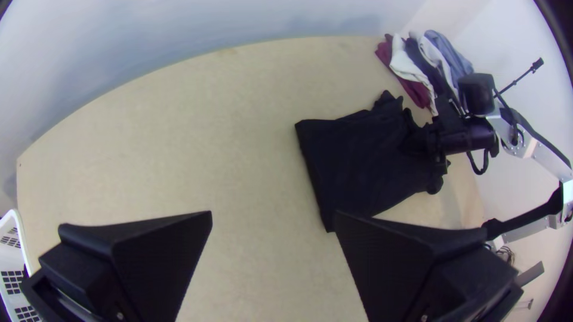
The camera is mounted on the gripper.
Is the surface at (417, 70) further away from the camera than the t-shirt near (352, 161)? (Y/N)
Y
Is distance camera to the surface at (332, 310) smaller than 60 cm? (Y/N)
Y
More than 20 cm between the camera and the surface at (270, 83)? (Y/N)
Y
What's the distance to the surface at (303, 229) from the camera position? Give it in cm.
It's roughly 29.4 cm from the lens.
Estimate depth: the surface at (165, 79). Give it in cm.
Roughly 32.3 cm.
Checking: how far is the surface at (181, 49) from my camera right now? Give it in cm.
Roughly 43.2 cm.
